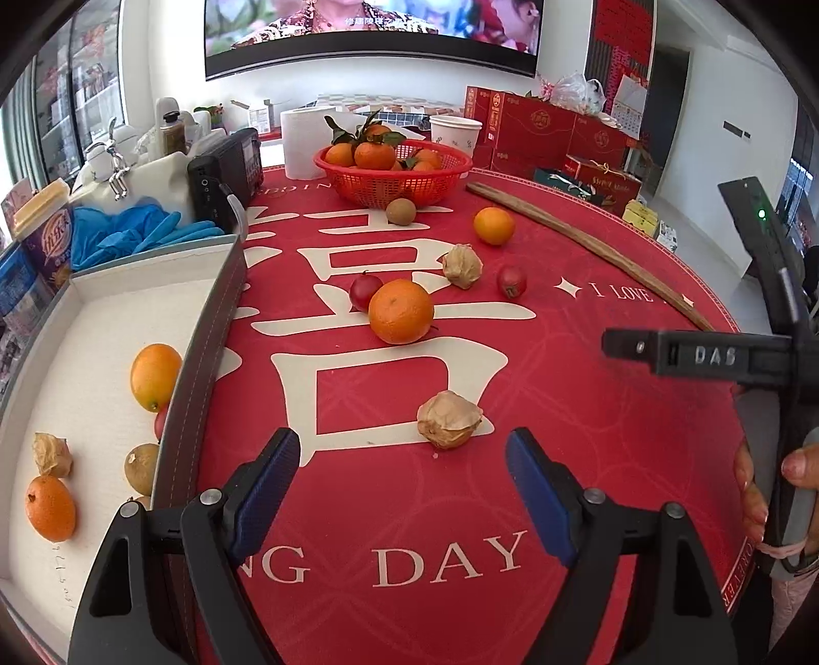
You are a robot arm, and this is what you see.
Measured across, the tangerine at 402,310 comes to 34 millimeters.
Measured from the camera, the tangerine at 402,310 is 160 millimeters away.
